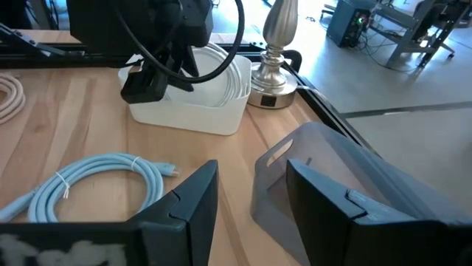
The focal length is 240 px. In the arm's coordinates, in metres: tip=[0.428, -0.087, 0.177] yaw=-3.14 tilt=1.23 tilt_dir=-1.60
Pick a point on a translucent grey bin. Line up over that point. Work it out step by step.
Translucent grey bin: pixel (346, 174)
Spot straight below the gripper: below the image
Error right in the image ≈ 0.154 m
Error up in the image ≈ 0.139 m
Image right, in the arm's axes = (cos(yaw), sin(yaw)) = (cos(-3.14), sin(-3.14)) = (-1.000, -0.002)
Image up, in the arm's axes = (-sin(yaw), cos(yaw)) = (0.002, -1.000)
Move = error right × image right + error up × image up = 0.154 × (-1.000, -0.002) + 0.139 × (0.002, -1.000) = (-0.154, -0.139) m
Target = tip + move = (0.428, -0.087) + (-0.154, -0.139) = (0.274, -0.226) m
Length of the move = √((-0.154)² + (-0.139)²) = 0.207 m
Lined up to begin with (within 0.02 m)? 0.207 ≥ 0.02, so no
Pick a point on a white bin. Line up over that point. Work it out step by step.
White bin: pixel (193, 117)
Spot straight below the gripper: below the image
Error right in the image ≈ -0.063 m
Error up in the image ≈ 0.224 m
Image right, in the arm's axes = (cos(yaw), sin(yaw)) = (cos(-3.14), sin(-3.14)) = (-1.000, -0.002)
Image up, in the arm's axes = (-sin(yaw), cos(yaw)) = (0.002, -1.000)
Move = error right × image right + error up × image up = -0.063 × (-1.000, -0.002) + 0.224 × (0.002, -1.000) = (0.063, -0.224) m
Target = tip + move = (0.428, -0.087) + (0.063, -0.224) = (0.491, -0.311) m
Length of the move = √(0.063² + (-0.224)²) = 0.233 m
Lined up to begin with (within 0.02 m)? 0.233 ≥ 0.02, so no
